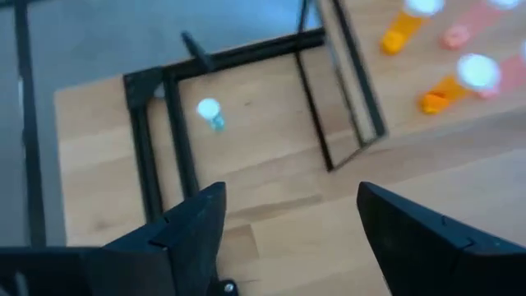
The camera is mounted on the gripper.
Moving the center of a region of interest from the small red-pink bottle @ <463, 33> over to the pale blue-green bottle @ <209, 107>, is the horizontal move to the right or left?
left
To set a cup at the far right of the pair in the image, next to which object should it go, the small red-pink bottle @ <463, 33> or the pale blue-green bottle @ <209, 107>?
the small red-pink bottle
